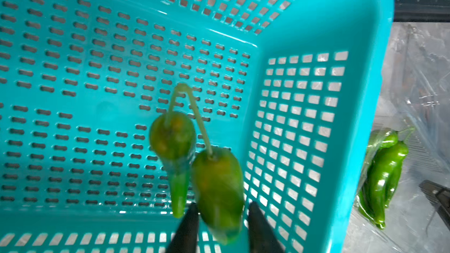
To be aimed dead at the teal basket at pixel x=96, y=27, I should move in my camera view up.
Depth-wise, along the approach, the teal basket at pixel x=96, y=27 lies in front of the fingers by 10.7 cm.
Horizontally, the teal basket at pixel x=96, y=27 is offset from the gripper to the left.
